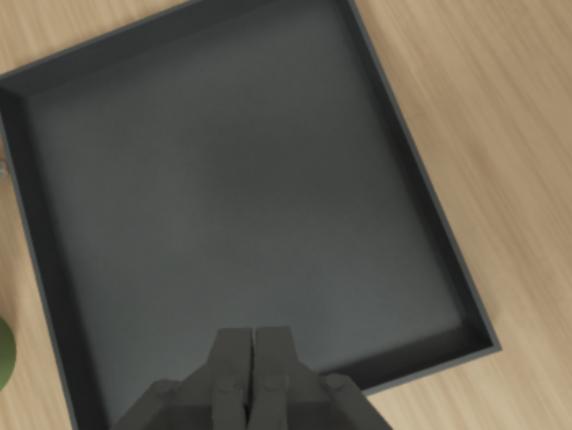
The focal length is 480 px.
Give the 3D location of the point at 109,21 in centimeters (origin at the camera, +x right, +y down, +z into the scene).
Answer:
(-10.5, -11.5, 28.6)

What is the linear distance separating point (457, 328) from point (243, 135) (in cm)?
14.7

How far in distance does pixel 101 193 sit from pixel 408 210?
16.5 cm

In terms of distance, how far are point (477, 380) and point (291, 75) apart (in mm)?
183

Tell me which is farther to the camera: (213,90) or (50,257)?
(213,90)

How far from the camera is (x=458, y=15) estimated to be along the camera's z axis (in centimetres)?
26.5

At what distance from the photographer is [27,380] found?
0.813 ft

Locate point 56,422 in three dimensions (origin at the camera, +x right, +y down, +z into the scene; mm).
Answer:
(-120, 108, 242)

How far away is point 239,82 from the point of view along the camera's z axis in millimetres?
267

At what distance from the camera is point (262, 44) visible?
0.270 m

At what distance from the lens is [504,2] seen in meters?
0.264

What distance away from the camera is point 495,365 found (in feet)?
0.749

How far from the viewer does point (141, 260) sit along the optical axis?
9.91 inches

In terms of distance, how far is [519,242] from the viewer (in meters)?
0.239

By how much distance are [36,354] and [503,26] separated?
1.004 feet
